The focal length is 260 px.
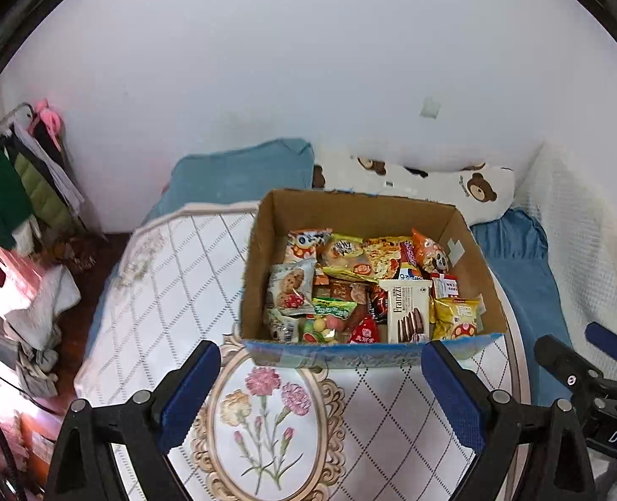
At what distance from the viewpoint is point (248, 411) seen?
28.5cm

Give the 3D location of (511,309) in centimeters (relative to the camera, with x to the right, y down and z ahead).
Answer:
(37.2, 10.4, 36.0)

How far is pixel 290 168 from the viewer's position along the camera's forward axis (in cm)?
107.6

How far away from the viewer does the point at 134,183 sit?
1320 mm

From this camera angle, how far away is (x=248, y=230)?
1.541 ft

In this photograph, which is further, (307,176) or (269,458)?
(307,176)

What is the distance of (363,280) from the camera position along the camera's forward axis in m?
0.387

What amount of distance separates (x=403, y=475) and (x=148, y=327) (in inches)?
17.04

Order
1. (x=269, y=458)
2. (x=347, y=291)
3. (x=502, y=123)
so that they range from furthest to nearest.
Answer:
(x=502, y=123) > (x=347, y=291) > (x=269, y=458)

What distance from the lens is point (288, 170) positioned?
1070 millimetres

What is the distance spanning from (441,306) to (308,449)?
0.258m

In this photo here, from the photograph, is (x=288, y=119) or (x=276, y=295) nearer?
(x=276, y=295)

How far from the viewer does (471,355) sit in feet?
0.992

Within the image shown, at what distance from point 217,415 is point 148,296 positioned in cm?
23.4

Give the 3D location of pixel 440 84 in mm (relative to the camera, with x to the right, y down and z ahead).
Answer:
(521, -688, 797)

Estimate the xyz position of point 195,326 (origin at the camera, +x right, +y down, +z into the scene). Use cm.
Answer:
(-17.2, 11.1, 35.3)

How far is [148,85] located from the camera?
0.859m

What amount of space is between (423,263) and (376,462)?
0.300 m

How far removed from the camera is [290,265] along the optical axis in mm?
383

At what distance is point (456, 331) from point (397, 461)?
0.191 metres

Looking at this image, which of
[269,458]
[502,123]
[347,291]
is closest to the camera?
[269,458]

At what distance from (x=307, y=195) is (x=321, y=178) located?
27.69 inches

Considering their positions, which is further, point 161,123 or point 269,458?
point 161,123
